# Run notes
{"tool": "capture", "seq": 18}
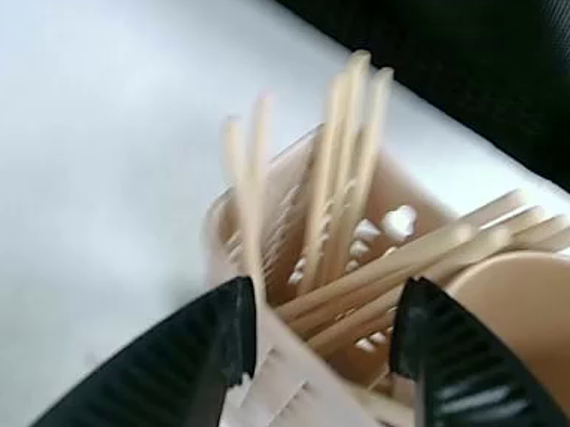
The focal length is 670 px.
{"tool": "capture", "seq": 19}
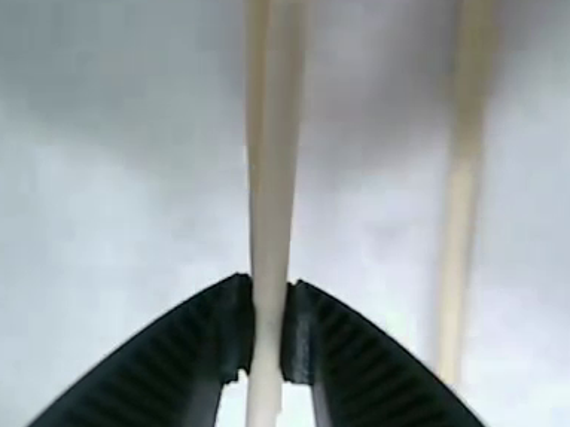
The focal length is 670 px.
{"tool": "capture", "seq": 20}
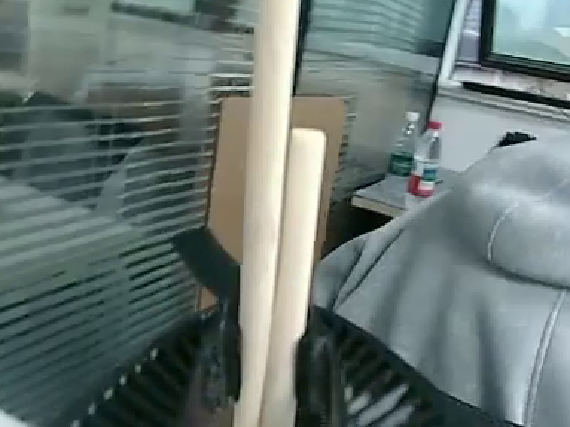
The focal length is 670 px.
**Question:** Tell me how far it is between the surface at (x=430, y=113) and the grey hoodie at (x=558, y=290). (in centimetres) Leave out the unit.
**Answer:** 171.9

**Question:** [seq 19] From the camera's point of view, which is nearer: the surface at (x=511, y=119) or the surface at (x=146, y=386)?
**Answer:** surface at (x=146, y=386)

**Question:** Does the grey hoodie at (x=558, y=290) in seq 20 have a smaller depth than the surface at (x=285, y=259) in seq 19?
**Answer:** Nope

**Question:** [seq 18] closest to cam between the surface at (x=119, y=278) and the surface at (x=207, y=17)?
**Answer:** surface at (x=119, y=278)

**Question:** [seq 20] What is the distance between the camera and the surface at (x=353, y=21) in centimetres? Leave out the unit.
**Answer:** 150.8

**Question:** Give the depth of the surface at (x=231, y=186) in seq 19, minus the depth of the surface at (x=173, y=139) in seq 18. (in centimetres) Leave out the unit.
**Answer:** -29.1

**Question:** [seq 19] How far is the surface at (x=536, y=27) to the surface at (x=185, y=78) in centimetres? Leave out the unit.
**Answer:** 6.7

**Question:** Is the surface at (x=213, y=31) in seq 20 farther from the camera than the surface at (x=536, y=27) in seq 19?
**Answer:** Yep

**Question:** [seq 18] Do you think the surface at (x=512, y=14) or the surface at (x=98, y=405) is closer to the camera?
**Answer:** surface at (x=98, y=405)

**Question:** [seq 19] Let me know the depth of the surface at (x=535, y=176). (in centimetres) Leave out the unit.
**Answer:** 14.1

